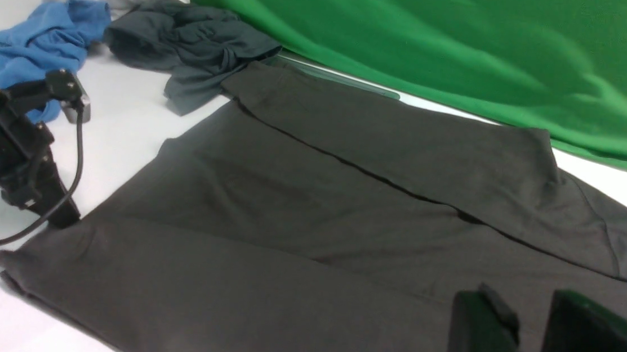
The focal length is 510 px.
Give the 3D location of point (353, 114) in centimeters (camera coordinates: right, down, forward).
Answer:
(5.5, -8.4, 70.4)

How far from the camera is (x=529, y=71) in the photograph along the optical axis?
652mm

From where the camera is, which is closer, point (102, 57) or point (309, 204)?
point (309, 204)

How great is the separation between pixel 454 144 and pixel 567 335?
579mm

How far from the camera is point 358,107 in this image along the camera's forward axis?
718 millimetres

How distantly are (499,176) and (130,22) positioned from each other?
56.2 cm

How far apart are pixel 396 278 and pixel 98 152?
39.6 centimetres

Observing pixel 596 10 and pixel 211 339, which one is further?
pixel 596 10

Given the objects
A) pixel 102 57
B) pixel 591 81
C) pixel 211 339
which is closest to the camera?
pixel 211 339

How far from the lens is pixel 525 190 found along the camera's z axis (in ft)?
1.928

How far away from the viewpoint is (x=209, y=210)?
0.567 metres

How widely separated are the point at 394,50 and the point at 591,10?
9.98 inches

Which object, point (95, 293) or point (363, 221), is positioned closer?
point (95, 293)

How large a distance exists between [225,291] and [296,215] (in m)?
0.120

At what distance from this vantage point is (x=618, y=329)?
8.9 centimetres

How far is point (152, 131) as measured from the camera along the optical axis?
67.4 cm

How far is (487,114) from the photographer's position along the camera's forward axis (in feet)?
2.309

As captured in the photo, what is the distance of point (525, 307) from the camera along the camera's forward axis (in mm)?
471

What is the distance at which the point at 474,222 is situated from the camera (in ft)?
1.825

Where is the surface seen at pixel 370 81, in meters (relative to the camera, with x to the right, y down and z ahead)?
(0.087, -0.142, 0.774)

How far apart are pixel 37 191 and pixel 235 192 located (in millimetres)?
199

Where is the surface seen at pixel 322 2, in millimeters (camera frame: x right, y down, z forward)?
(13, -252, 755)

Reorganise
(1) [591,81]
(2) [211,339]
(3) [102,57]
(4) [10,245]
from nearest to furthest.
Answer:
(2) [211,339]
(4) [10,245]
(1) [591,81]
(3) [102,57]
